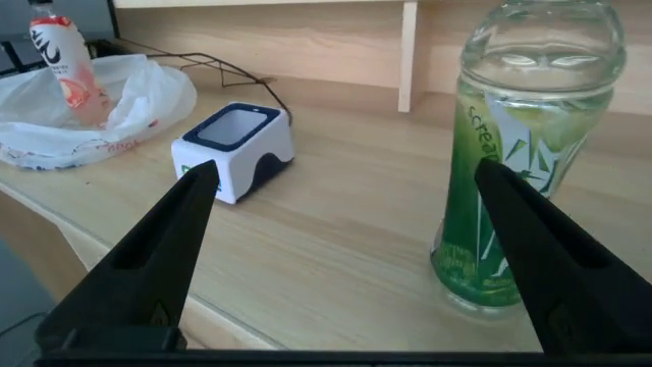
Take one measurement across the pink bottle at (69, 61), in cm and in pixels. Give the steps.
Physical size ≈ 6.5 cm
Edges: (52, 71), (87, 51)
Size in pixels = √((87 − 52)² + (71 − 51)²) = 40 px
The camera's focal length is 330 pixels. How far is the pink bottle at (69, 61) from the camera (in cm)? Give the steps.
Depth = focal length × physical size / size in pixels = 330 × 6.5 / 40 = 53.6 cm
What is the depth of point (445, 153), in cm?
42.0
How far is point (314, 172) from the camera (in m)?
0.410
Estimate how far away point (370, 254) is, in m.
0.296
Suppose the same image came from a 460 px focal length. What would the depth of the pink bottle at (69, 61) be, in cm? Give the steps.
Depth = focal length × physical size / size in pixels = 460 × 6.5 / 40 = 74.8 cm
